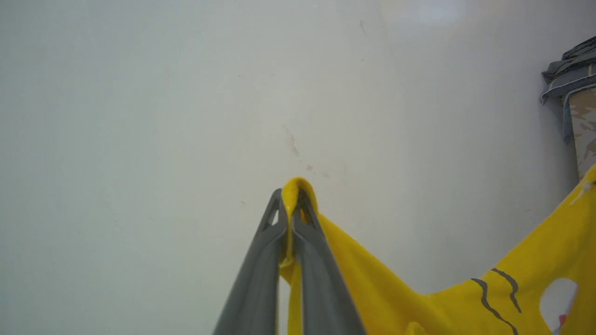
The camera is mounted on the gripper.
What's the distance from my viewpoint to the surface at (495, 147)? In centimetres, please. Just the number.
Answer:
72.5
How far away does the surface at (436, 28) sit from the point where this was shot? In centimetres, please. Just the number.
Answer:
65.6
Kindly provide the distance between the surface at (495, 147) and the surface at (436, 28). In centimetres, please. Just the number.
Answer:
42.6
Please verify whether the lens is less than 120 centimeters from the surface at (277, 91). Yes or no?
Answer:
yes
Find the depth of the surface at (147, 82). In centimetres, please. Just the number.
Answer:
46.3
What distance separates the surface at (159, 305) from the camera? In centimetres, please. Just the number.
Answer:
47.3
